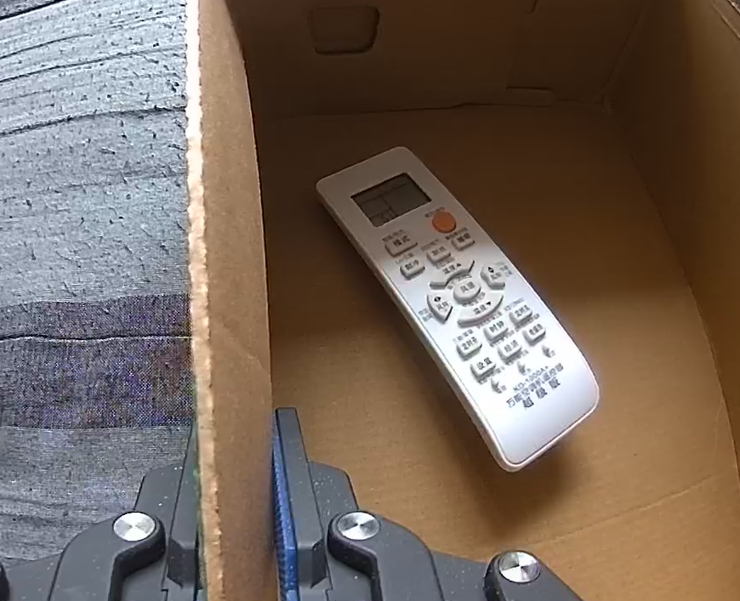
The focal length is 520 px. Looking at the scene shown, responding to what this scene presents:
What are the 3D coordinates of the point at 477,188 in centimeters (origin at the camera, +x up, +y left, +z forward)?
(5.0, -5.0, 23.3)

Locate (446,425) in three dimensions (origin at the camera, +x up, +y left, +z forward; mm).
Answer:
(-45, -29, 188)

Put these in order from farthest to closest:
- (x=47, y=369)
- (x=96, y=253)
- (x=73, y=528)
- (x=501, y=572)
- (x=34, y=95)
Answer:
(x=34, y=95)
(x=96, y=253)
(x=47, y=369)
(x=73, y=528)
(x=501, y=572)

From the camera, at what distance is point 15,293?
0.18m

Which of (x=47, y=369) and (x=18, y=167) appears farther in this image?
(x=18, y=167)

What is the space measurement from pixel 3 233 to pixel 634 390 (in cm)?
28.8

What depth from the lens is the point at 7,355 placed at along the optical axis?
0.564 ft

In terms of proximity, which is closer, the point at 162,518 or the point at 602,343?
the point at 162,518

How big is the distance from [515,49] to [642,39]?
0.07 metres

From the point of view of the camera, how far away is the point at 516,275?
0.19m

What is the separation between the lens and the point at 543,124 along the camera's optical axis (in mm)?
256

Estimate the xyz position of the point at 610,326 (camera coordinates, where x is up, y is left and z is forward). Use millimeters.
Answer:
(-11, -106, 213)

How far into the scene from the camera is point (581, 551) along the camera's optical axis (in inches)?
6.82

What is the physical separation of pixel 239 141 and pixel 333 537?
9.5cm

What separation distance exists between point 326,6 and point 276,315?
0.417 ft

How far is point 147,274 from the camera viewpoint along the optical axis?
196mm

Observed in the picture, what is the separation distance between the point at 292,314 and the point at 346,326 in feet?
0.07

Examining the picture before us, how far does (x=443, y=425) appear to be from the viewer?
0.615 feet

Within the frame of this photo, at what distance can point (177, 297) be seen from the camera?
0.19m

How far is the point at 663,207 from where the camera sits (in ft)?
0.79

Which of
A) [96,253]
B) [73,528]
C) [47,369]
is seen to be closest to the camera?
[73,528]

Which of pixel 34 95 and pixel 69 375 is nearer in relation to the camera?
pixel 69 375

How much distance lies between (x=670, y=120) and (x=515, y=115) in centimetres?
8.4
